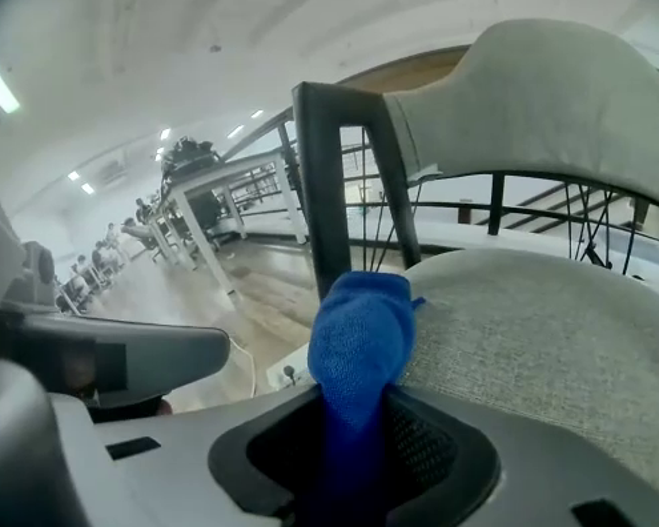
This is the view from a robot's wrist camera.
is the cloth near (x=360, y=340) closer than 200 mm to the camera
yes

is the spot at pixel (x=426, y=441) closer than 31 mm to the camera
no

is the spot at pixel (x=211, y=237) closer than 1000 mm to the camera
no

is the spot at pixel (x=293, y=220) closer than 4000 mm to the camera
yes

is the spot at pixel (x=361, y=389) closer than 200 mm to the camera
yes

